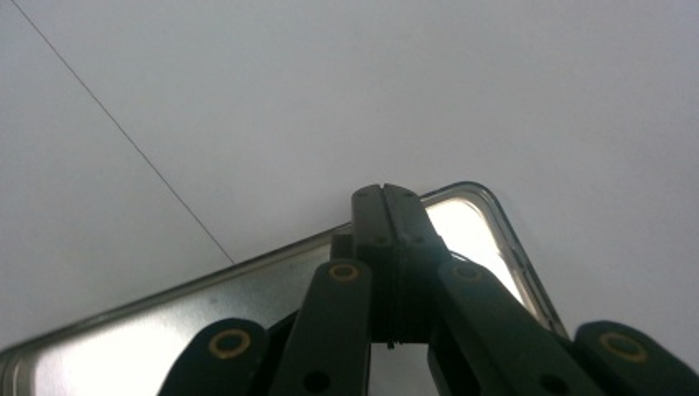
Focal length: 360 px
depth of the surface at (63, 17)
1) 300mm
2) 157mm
2
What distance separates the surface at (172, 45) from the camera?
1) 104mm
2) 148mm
2
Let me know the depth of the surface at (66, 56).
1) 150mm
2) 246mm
1
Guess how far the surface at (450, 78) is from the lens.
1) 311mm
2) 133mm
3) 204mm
2
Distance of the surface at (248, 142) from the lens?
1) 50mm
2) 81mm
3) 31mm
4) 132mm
4
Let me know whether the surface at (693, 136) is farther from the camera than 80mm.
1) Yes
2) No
1
